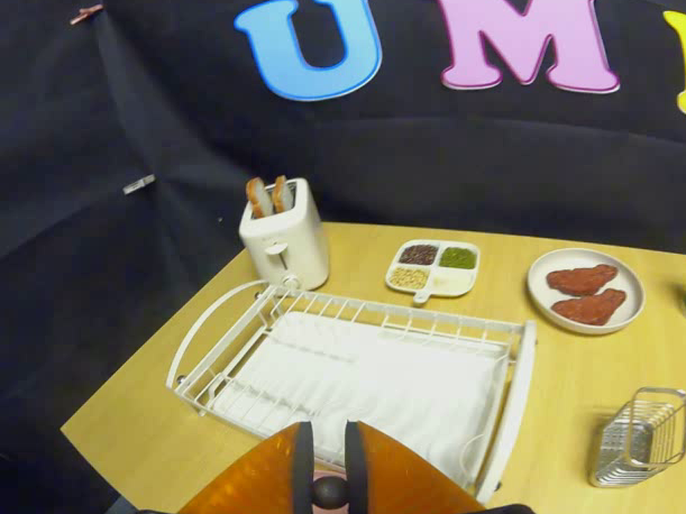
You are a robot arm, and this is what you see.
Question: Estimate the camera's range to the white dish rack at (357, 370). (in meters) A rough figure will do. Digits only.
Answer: 0.47

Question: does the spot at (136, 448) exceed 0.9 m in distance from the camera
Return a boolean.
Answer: False

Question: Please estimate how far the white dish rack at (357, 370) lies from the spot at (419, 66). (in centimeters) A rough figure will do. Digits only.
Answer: 63

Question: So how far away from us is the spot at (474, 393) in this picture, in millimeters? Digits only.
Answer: 393

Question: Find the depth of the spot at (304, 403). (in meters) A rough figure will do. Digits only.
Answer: 0.43

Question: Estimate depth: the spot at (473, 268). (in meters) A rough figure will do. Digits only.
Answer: 0.61

